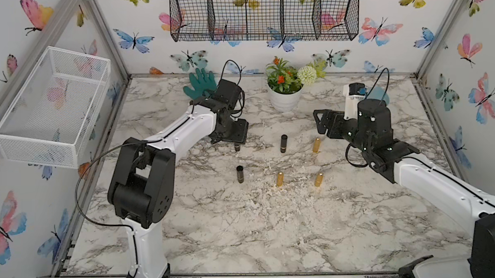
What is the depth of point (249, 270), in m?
0.797
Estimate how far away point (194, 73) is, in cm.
123.2
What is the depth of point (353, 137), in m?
0.728
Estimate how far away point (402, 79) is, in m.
1.230
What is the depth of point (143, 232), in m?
0.540
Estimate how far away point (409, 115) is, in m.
1.113
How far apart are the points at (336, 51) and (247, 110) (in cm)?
41.8
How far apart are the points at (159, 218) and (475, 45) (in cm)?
101.9
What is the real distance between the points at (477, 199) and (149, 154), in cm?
53.2
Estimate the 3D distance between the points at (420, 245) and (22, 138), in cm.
97.2
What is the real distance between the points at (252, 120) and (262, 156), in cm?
15.6
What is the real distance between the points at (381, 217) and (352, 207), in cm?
8.1
